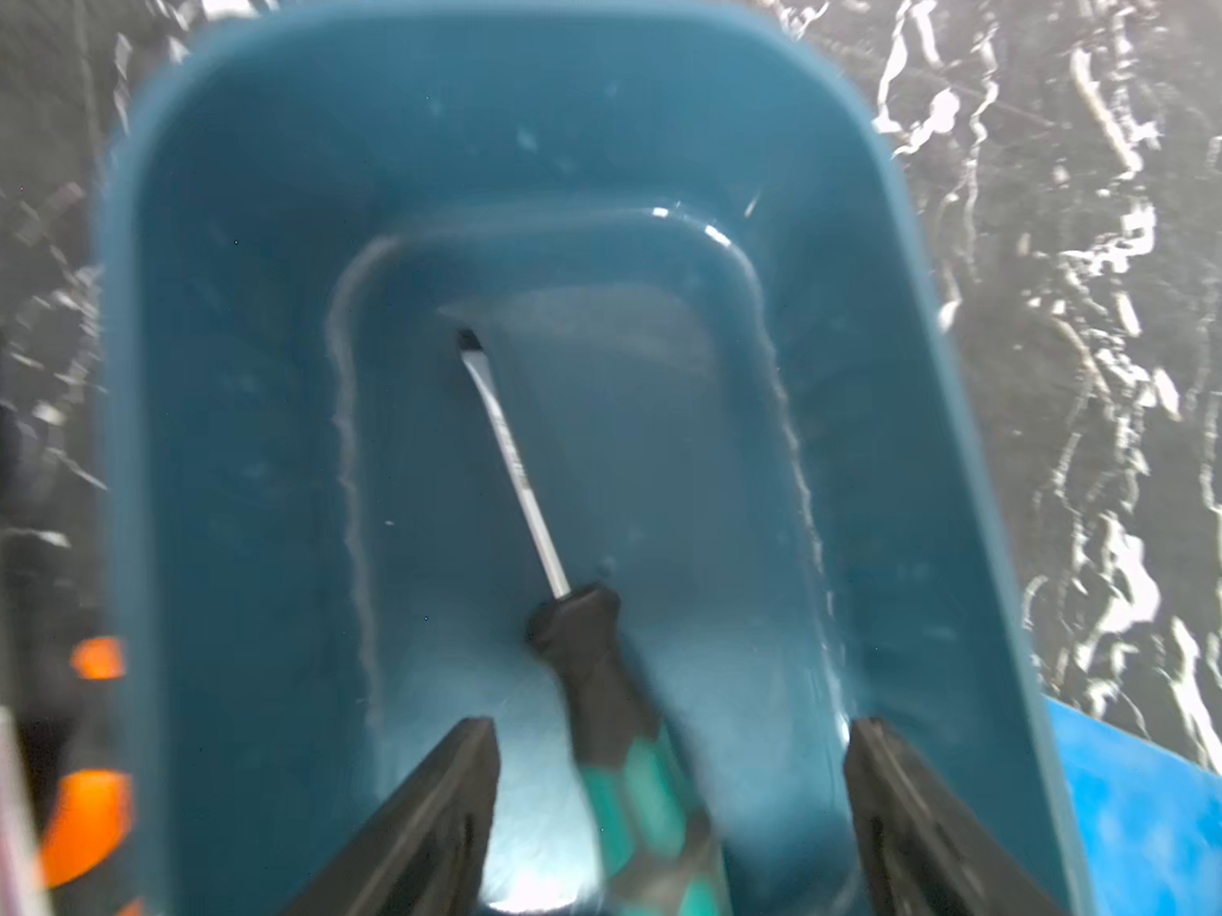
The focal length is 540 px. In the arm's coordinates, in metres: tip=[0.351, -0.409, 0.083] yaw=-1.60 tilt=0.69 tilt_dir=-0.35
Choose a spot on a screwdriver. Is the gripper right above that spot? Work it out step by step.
Screwdriver: at (598, 665)
Where the gripper would land: (627, 679)
Offset right in the image ≈ -0.007 m
Offset up in the image ≈ 0.004 m
Image right, in the arm's axes = (cos(yaw), sin(yaw)) = (cos(-1.60), sin(-1.60)) = (-0.029, -1.000)
Image up, in the arm's axes = (-sin(yaw), cos(yaw)) = (1.000, -0.029)
Move = offset right × image right + offset up × image up = -0.007 × (-0.029, -1.000) + 0.004 × (1.000, -0.029) = (0.004, 0.007) m
Goal = tip + move = (0.351, -0.409) + (0.004, 0.007) = (0.355, -0.402) m
Distance to move = √(0.004² + 0.007²) = 0.008 m
Lined up (within 0.02 m)? 0.008 < 0.02, so yes
